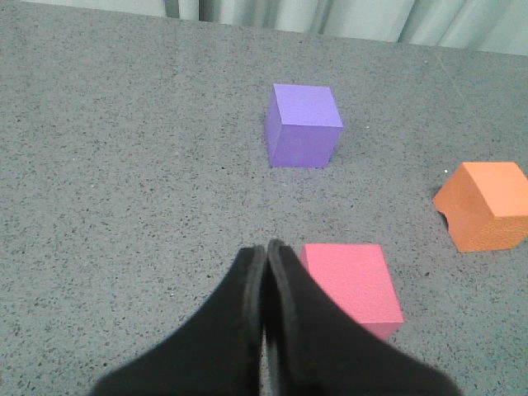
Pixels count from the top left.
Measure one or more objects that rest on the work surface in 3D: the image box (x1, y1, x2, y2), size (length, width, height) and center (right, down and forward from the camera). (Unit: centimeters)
- purple cube: [265, 83, 343, 167], [6.3, 6.0, 6.0], [3.5, -7.1, 41.5] cm

